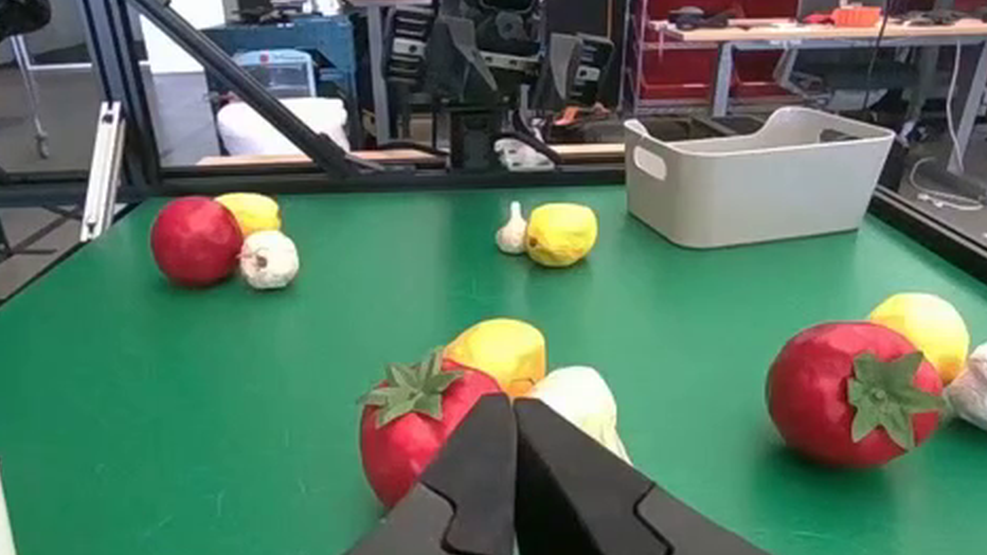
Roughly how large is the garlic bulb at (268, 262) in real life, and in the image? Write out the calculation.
True size ≈ 4.3 cm
Edges: (268, 231), (268, 289)
Apparent size = 289 - 231 = 58 px
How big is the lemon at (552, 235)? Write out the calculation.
True size ≈ 5.4 cm
Edges: (526, 235), (596, 235)
Apparent size = 596 - 526 = 70 px
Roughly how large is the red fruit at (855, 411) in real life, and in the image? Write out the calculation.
True size ≈ 6.3 cm
Edges: (855, 323), (855, 467)
Apparent size = 467 - 323 = 144 px
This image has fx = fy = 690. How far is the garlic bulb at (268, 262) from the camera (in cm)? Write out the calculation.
Distance from the camera = focal length × true size / apparent size = 690 × 4.3 / 58 = 51.2 cm
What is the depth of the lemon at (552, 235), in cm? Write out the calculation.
Distance from the camera = focal length × true size / apparent size = 690 × 5.4 / 70 = 53.2 cm
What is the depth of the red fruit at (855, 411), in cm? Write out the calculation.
Distance from the camera = focal length × true size / apparent size = 690 × 6.3 / 144 = 30.2 cm
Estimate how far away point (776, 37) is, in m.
2.662
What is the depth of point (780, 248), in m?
0.559
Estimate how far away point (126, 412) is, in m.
0.381
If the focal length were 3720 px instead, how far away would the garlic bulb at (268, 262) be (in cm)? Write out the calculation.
Distance from the camera = focal length × true size / apparent size = 3720 × 4.3 / 58 = 275.8 cm
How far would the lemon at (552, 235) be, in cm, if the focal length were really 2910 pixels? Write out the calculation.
Distance from the camera = focal length × true size / apparent size = 2910 × 5.4 / 70 = 224.5 cm
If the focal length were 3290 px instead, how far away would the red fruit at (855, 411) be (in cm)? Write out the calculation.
Distance from the camera = focal length × true size / apparent size = 3290 × 6.3 / 144 = 143.9 cm
